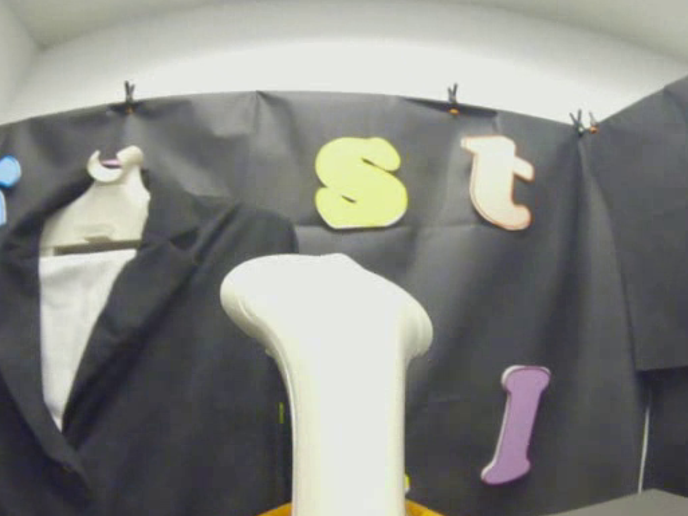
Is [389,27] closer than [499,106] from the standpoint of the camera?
No

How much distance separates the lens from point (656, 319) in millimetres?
785

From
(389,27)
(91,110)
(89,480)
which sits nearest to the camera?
(89,480)

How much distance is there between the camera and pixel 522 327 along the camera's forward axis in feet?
2.81

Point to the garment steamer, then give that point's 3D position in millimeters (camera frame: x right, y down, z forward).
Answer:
(335, 488), at (-2, 67, 96)

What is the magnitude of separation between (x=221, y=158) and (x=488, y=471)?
947mm

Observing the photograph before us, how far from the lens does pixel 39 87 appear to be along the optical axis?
52.49 inches

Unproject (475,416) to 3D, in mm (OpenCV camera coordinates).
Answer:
(266, 356, 784)

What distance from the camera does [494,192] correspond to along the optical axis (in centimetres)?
95.0

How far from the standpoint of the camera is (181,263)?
1.234ft

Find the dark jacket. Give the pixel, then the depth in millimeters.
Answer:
(153, 409), 319 millimeters

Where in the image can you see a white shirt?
(71, 327)

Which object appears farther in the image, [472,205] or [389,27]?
[389,27]

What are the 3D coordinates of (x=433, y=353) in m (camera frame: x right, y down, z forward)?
(0.175, 0.209, 0.809)

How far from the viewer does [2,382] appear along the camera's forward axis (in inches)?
11.75

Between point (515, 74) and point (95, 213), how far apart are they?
1303 millimetres

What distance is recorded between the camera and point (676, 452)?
67.2cm

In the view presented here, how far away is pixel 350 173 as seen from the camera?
3.000 ft

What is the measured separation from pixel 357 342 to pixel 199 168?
84.4cm

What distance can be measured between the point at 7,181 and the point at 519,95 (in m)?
1.38

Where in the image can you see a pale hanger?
[103,205]
